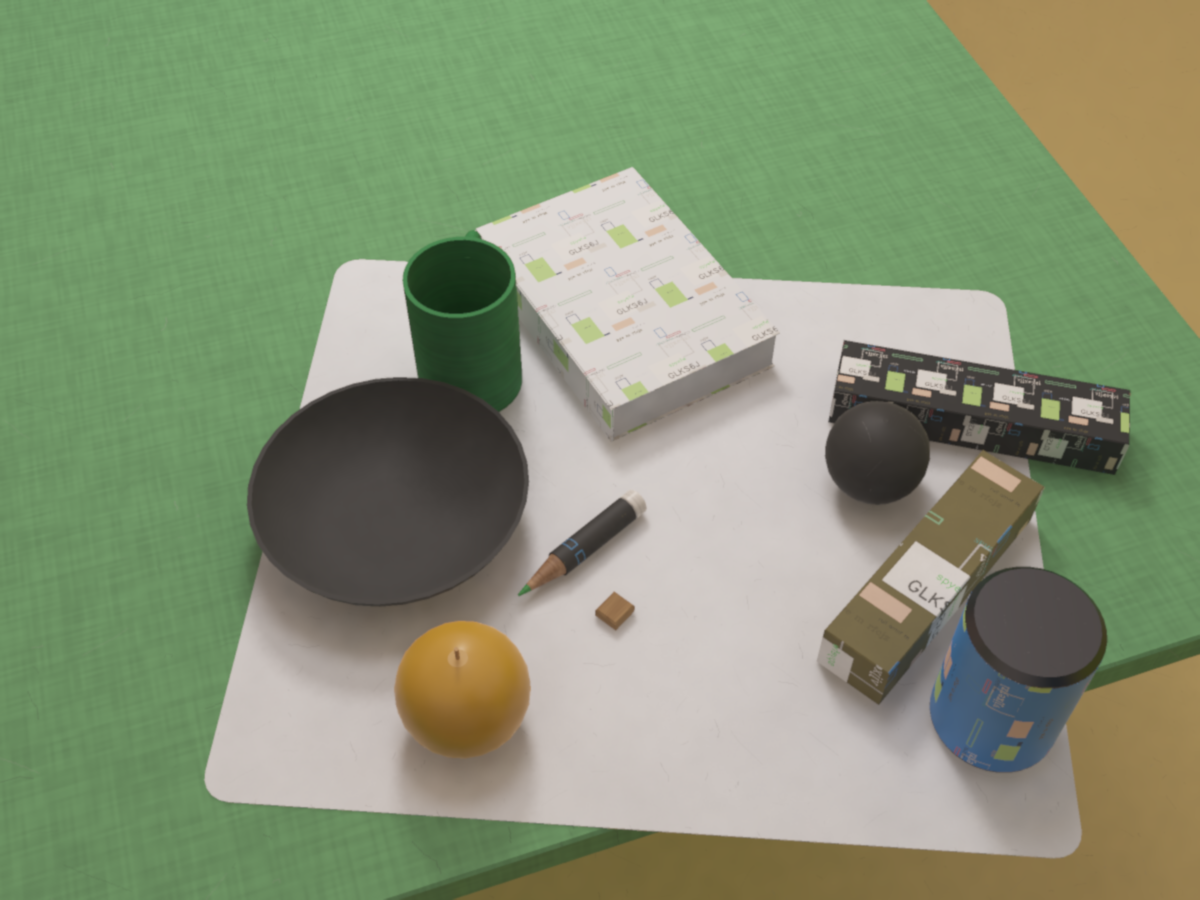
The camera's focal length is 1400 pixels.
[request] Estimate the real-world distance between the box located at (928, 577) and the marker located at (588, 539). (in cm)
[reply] 20.9 cm
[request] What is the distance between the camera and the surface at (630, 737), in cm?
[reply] 81.6 cm
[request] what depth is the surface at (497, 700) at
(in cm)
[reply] 76.5 cm
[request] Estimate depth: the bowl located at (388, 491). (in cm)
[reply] 92.0 cm
